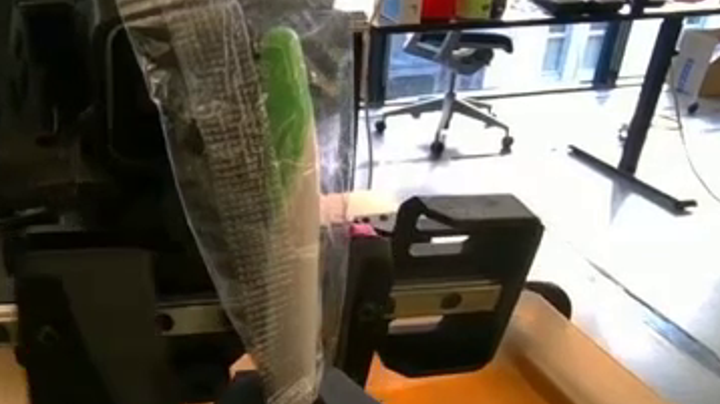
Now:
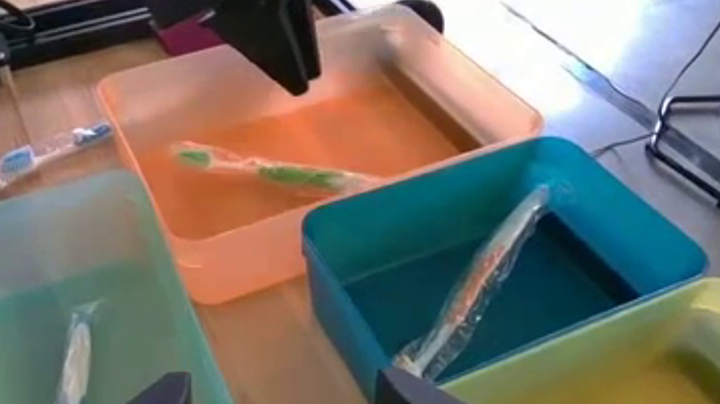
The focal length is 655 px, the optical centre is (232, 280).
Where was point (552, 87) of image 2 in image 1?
[653, 355]
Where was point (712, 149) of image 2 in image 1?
out of view
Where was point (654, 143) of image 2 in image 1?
out of view
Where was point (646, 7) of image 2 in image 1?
out of view
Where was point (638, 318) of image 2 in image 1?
out of view
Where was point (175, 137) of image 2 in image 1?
out of view
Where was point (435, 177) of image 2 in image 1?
out of view
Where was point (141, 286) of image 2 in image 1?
out of view
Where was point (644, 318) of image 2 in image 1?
out of view
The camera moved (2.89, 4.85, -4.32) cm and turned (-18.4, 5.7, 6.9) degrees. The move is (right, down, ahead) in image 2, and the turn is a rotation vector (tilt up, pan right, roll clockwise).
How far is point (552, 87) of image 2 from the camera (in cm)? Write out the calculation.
Match in image 1: (653, 355)
Lens distortion: small
Without the rotation = (653, 355) rotated by (18.4, -5.7, -6.9) degrees = (569, 98)
Parallax in x = 569 − 552 = 17 px
Pixels from centre = 569 − 232 = 337 px
Depth = (focal length × move right − pixels from centre × move ahead) / parallax = (655 × 2.89 − 337 × (-4.32)) / 17 = (1892.95 − (-1455.84)) / 17 = 3348.79 / 17 = 197.0 cm
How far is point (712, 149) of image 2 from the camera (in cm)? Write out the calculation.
Match in image 1: out of view, so can't triangulate
Estimated depth ≈ 170.4 cm
